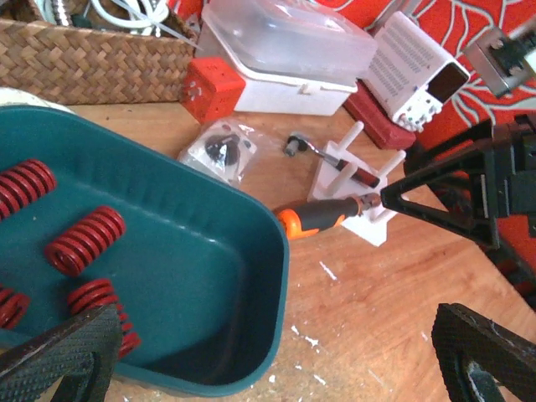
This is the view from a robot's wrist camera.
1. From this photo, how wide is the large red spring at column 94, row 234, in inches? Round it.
1
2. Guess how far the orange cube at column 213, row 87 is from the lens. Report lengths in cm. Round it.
39
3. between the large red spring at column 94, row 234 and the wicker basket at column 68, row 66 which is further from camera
wicker basket
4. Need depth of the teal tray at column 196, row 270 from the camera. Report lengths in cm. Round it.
29
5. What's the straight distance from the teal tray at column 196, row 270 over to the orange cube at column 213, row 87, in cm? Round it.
22
